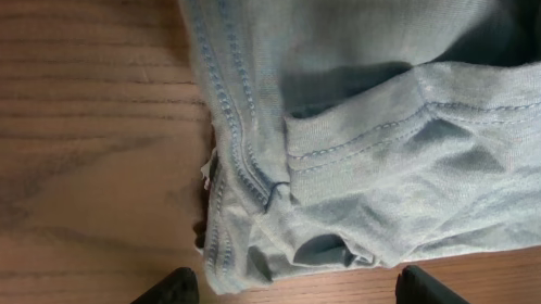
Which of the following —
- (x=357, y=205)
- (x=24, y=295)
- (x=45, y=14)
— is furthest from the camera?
(x=24, y=295)

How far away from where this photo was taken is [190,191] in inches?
6.67

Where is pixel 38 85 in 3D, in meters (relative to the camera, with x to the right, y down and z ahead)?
(-0.087, -0.025, 0.139)

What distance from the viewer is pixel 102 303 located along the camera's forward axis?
0.674ft

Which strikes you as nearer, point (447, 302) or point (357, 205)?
point (447, 302)

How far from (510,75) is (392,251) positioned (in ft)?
0.33

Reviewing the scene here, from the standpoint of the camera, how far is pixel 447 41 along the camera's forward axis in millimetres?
127

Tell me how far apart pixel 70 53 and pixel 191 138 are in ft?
0.17

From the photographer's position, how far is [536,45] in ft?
0.43

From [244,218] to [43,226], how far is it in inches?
3.80

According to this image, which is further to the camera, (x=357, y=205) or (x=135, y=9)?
(x=357, y=205)

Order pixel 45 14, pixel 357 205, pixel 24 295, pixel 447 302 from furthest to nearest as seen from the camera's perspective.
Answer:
1. pixel 24 295
2. pixel 357 205
3. pixel 45 14
4. pixel 447 302

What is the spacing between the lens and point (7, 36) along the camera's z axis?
0.13 meters

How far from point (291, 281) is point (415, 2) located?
0.16 metres

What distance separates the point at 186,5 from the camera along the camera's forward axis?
12.3 centimetres

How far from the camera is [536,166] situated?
0.518ft

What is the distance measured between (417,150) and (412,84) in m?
0.03

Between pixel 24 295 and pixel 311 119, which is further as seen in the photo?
pixel 24 295

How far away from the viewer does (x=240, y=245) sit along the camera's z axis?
0.17 m

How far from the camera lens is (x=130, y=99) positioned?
0.14 metres

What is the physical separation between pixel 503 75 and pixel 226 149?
0.356ft

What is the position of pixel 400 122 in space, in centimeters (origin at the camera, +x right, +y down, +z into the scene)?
(5.2, -1.2, 13.7)

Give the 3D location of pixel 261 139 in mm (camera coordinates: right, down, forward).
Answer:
(-3, -5, 141)
